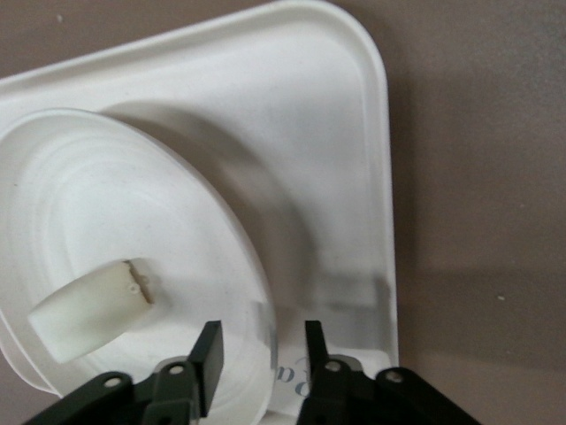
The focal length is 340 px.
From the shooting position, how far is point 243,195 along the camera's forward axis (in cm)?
16.1

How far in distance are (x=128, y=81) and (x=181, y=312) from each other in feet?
0.412

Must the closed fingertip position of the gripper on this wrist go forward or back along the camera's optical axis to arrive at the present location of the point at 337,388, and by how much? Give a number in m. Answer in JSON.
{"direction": "back", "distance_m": 0.061}

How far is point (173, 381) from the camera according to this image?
0.109 metres

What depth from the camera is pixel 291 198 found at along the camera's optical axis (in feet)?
0.499

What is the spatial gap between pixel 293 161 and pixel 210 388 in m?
0.098

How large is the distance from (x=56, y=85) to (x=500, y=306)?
239 mm

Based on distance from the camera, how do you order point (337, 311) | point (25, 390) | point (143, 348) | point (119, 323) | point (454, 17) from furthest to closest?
point (25, 390) > point (143, 348) > point (119, 323) > point (337, 311) > point (454, 17)

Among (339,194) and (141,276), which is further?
(141,276)

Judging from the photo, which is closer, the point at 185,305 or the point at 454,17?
the point at 454,17

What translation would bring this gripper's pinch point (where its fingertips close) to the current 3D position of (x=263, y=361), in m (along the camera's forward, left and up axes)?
(0.011, 0.000, -0.016)

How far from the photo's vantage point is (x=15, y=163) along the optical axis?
181 millimetres

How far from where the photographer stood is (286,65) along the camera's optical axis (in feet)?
0.443

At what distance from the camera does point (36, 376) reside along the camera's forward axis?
0.273 meters

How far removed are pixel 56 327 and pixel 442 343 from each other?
0.184 meters

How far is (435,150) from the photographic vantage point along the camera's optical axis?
126 mm

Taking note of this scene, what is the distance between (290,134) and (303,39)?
36 mm

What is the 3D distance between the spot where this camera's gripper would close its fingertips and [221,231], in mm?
55

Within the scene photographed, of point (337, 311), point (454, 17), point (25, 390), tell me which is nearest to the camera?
point (454, 17)

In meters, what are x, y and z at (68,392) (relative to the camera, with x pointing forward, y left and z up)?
(0.225, 0.144, -0.119)

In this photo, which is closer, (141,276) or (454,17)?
(454,17)

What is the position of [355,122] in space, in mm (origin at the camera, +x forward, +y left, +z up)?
(133, -27, 35)

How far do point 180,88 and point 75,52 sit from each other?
0.069 meters

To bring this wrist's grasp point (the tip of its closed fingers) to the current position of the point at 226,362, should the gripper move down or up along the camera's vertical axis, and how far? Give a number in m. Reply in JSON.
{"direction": "down", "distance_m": 0.023}

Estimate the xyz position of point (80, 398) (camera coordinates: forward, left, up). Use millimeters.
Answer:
(100, 60, -54)

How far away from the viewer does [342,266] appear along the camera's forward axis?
0.152 meters

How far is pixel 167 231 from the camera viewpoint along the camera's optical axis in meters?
0.180
